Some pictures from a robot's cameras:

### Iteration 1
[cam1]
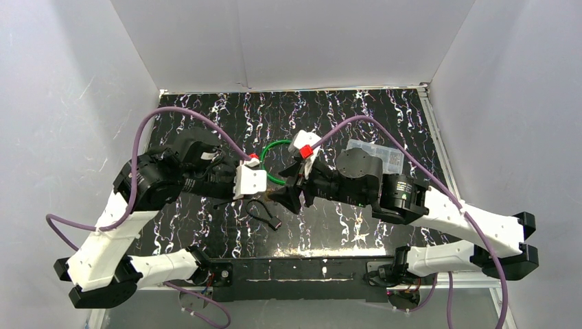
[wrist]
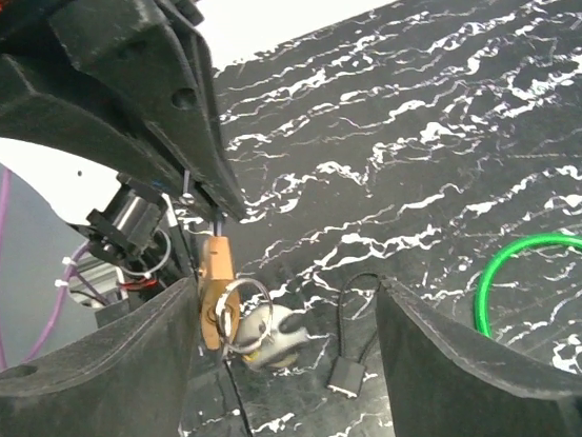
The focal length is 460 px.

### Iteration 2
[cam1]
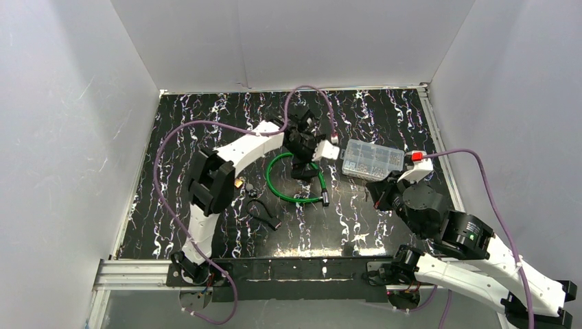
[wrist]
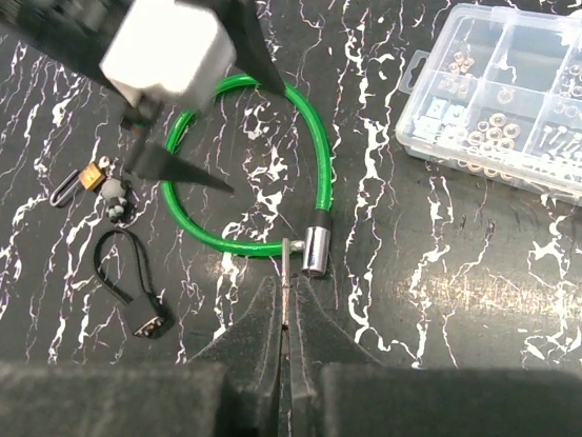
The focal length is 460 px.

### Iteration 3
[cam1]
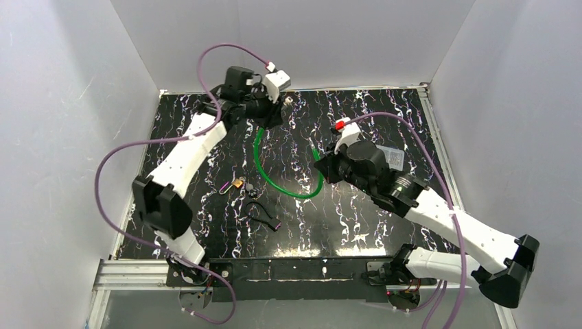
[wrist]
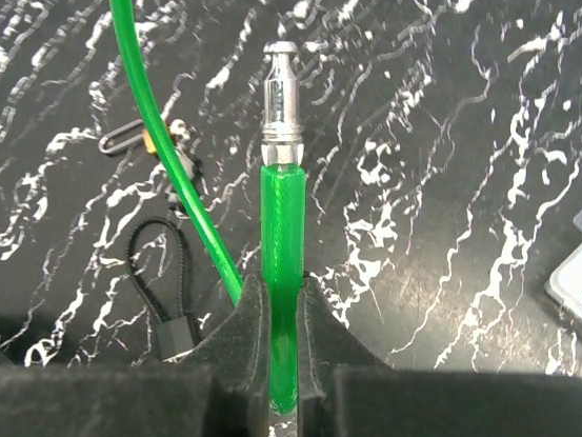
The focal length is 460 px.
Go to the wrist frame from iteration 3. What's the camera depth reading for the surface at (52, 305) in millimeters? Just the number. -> 445
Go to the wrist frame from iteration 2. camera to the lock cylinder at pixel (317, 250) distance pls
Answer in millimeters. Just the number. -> 396
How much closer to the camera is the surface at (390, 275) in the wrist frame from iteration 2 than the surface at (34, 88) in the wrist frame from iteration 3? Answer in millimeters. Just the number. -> 145
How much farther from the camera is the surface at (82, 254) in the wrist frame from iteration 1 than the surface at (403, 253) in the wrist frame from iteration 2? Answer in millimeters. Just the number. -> 182
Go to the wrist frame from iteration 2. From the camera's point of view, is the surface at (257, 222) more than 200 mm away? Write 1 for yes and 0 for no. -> 1
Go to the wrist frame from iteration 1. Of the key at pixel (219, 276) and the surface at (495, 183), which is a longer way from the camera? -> surface at (495, 183)
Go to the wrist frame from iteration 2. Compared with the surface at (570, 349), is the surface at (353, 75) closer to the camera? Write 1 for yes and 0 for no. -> 0
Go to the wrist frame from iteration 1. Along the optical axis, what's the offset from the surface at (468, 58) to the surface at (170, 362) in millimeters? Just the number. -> -561
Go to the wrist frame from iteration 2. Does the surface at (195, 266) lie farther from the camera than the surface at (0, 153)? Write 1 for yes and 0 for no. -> 0
